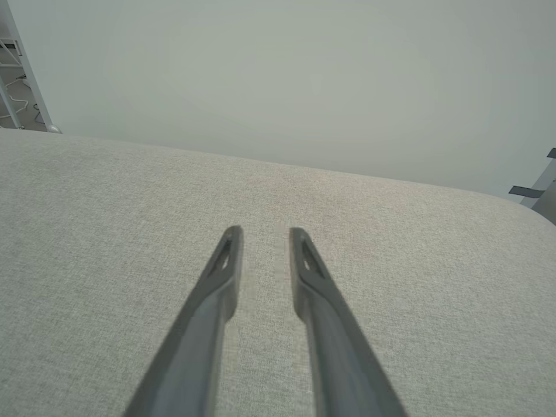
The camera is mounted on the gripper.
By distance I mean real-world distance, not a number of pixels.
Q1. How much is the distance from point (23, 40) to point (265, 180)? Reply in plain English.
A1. They're about 27.8 inches apart.

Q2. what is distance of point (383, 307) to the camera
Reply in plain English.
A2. 10.1 inches from the camera.

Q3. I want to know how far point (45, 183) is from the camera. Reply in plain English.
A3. Around 13.2 inches.

